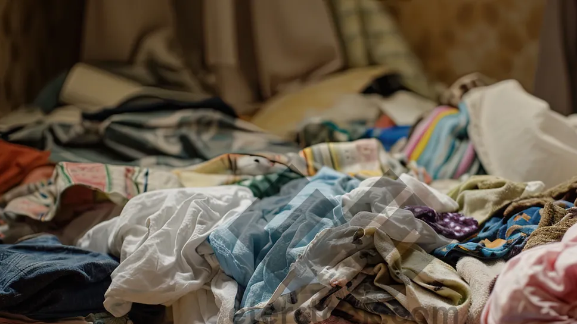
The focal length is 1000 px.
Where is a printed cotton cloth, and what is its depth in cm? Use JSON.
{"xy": [83, 189], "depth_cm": 206.1}
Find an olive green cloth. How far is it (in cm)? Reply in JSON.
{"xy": [486, 196], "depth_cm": 194.1}
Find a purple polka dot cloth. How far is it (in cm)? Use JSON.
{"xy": [446, 221], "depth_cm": 187.1}
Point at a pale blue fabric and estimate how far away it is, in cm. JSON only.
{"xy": [277, 237], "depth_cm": 182.3}
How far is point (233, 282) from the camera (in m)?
1.809
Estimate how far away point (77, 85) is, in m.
2.603
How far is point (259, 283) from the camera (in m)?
1.760
